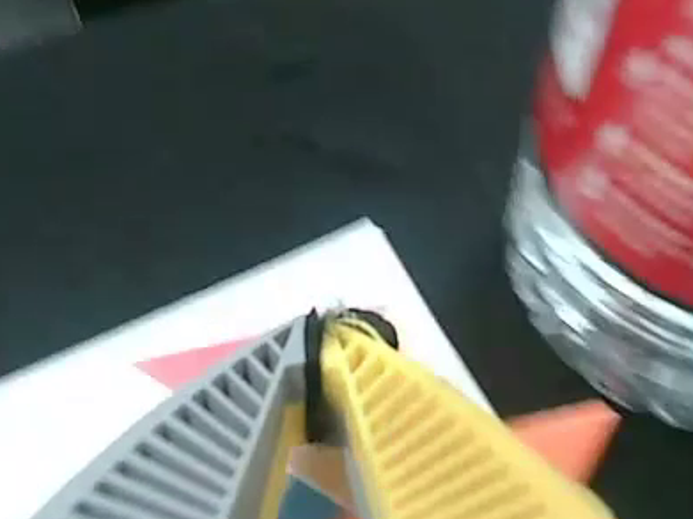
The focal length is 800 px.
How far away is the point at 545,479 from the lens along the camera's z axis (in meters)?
0.093

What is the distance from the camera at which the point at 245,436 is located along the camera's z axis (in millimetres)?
102

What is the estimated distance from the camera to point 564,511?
0.290 ft

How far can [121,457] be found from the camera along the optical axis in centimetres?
9.4

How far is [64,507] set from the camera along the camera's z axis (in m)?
0.087

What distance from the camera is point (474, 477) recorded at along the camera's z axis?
93 mm
